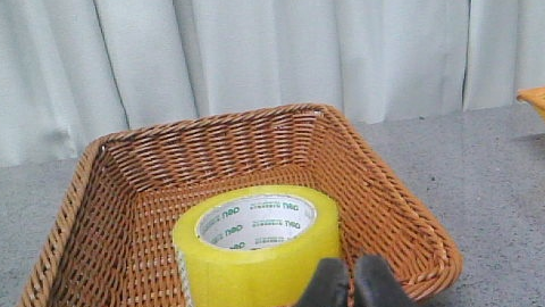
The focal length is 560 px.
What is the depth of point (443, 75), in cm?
71.5
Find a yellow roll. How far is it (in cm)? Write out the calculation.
Pixel: (268, 264)
Edges: (179, 265), (339, 230)
Size in the image = √((339 − 179)² + (265 − 230)²) = 164 px
Actual size ≈ 10.3 cm
Depth = focal length × actual size / size in the image = 560 × 10.3 / 164 = 35.2 cm
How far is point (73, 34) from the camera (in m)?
0.617
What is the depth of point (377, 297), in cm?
9.2
